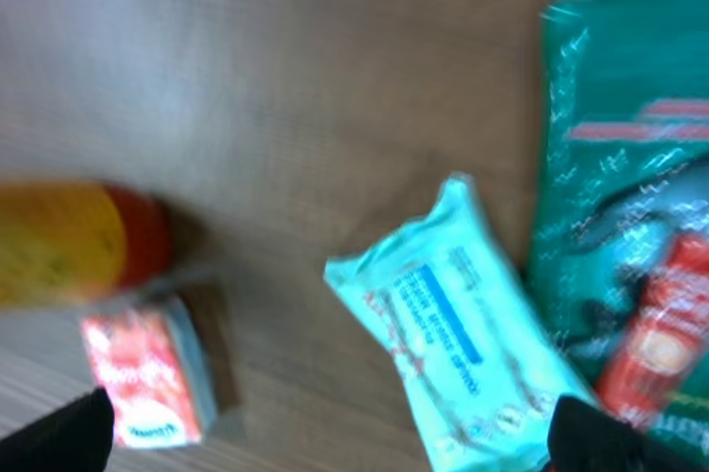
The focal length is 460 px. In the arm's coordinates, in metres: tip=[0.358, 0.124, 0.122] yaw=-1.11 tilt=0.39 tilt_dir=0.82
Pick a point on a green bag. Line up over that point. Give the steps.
Green bag: at (645, 154)
Where the gripper would land: (367, 313)
Error right in the picture ≈ 0.114 m
Error up in the picture ≈ 0.071 m
Picture right, in the arm's axes = (cos(yaw), sin(yaw)) = (cos(-1.11), sin(-1.11)) = (0.445, -0.896)
Picture up, in the arm's axes = (-sin(yaw), cos(yaw)) = (0.896, 0.445)
Move = error right × picture right + error up × picture up = 0.114 × (0.445, -0.896) + 0.071 × (0.896, 0.445) = (0.114, -0.071) m
Goal = tip + move = (0.358, 0.124) + (0.114, -0.071) = (0.472, 0.053) m
Distance to move = √(0.114² + (-0.071)²) = 0.134 m
Already lined up (within 0.02 m)? 0.134 ≥ 0.02, so no
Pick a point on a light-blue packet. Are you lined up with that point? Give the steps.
Light-blue packet: at (463, 348)
Where the gripper would land: (367, 313)
Error right in the picture ≈ 0.041 m
Error up in the picture ≈ -0.014 m
Picture right, in the arm's axes = (cos(yaw), sin(yaw)) = (cos(-1.11), sin(-1.11)) = (0.445, -0.896)
Picture up, in the arm's axes = (-sin(yaw), cos(yaw)) = (0.896, 0.445)
Move = error right × picture right + error up × picture up = 0.041 × (0.445, -0.896) + (-0.014) × (0.896, 0.445) = (0.006, -0.043) m
Goal = tip + move = (0.358, 0.124) + (0.006, -0.043) = (0.364, 0.081) m
Distance to move = √(0.006² + (-0.043)²) = 0.043 m
Lined up (within 0.02 m)? 0.043 ≥ 0.02, so no
